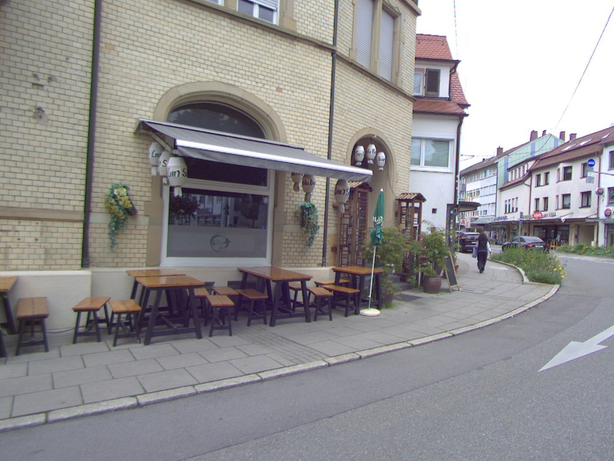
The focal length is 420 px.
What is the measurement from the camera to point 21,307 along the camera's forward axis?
20.0 ft

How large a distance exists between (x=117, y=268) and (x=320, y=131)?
4.72 meters

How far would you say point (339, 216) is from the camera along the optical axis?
383 inches

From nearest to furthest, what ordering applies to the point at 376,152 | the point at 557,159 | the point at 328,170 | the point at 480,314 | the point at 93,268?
1. the point at 328,170
2. the point at 93,268
3. the point at 480,314
4. the point at 376,152
5. the point at 557,159

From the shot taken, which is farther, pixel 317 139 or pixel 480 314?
pixel 317 139

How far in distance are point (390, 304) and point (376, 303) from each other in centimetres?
46

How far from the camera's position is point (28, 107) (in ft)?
20.2

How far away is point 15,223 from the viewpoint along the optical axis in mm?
6169

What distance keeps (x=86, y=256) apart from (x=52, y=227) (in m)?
0.73

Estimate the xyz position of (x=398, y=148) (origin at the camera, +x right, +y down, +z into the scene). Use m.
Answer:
(2.57, -2.20, 11.64)

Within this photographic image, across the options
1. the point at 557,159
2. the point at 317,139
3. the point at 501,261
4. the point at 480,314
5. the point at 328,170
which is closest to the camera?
the point at 328,170

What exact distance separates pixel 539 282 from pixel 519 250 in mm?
9550

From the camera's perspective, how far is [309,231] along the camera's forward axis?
8.71 m

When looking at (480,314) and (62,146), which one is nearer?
(62,146)

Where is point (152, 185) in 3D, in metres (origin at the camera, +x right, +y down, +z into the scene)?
(-2.61, -0.74, 7.35)

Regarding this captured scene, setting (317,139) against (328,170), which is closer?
(328,170)

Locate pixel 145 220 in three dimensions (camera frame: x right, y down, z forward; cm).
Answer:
(-274, -16, 736)

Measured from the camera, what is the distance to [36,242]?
628 cm

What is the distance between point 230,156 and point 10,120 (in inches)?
128

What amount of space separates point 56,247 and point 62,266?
0.95 ft

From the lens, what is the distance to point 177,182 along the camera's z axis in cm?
558

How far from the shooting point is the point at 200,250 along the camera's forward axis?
7.83 m

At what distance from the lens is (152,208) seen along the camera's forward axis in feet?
24.3
